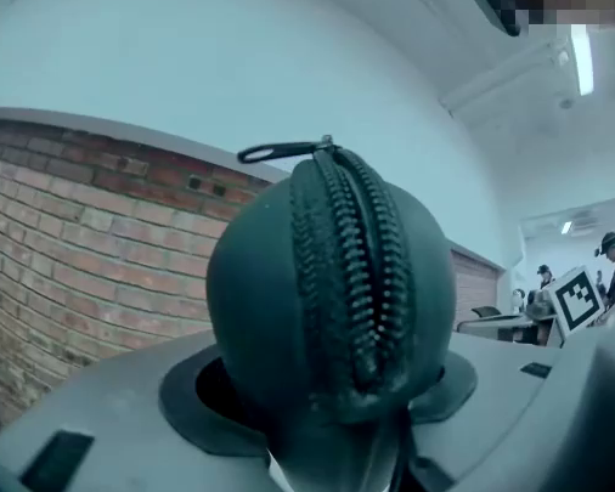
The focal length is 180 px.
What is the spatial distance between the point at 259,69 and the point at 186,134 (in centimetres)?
34.4

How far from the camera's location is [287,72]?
0.49 meters

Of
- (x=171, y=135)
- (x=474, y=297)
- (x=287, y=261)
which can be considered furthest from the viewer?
(x=474, y=297)

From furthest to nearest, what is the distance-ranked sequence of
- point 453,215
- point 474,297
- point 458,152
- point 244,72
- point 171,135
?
1. point 474,297
2. point 458,152
3. point 453,215
4. point 244,72
5. point 171,135

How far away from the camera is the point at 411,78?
0.97m

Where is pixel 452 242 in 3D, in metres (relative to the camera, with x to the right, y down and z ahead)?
(0.798, -0.008, 0.850)

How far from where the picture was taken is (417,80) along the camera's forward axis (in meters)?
1.03

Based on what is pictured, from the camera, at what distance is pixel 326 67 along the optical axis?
57.1 cm

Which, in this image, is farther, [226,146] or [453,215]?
[453,215]

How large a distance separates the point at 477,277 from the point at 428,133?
1371 mm

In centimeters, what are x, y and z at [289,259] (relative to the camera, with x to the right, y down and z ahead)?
(-0.7, 0.6, 7.8)

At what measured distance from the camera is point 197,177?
48.7 centimetres

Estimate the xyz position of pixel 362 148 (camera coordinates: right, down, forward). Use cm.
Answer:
(19.9, -35.2, 59.5)

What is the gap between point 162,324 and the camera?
41.6cm

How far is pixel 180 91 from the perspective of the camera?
1.118 feet

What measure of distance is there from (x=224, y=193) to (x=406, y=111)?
105.7 cm

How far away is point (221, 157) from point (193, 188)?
0.14m

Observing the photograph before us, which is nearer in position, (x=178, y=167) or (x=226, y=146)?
(x=226, y=146)

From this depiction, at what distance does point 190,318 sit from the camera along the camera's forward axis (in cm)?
45.2

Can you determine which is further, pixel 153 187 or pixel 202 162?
pixel 202 162

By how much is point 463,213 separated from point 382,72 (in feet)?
3.40

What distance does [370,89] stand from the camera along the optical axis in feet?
2.24

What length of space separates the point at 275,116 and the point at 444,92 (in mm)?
2087
